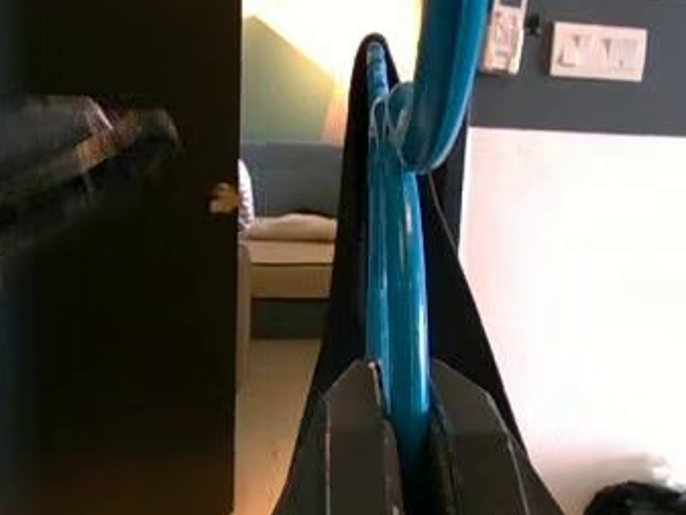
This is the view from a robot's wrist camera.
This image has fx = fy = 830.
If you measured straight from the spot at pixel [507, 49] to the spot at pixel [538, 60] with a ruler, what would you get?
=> 8.0 centimeters
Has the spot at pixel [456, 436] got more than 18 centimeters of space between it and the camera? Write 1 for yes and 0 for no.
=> 0
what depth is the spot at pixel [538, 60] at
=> 118.0 centimeters
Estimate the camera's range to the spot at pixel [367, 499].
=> 7.2 centimeters
